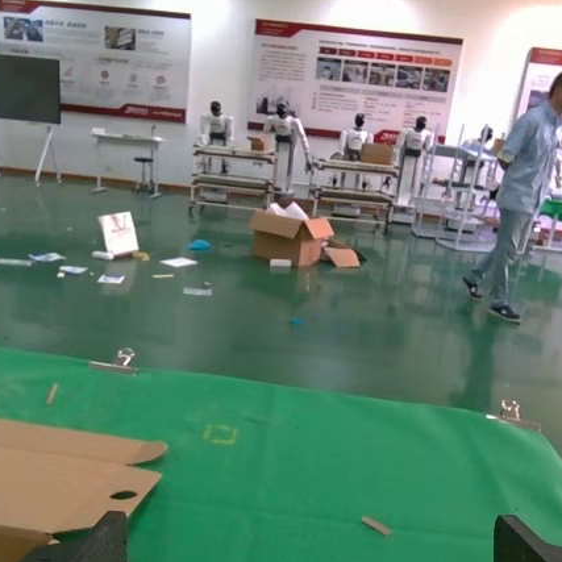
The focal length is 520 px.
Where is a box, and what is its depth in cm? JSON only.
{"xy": [282, 237], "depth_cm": 425.3}
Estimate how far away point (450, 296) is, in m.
4.06
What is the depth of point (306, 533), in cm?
49.2
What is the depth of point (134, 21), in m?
5.68
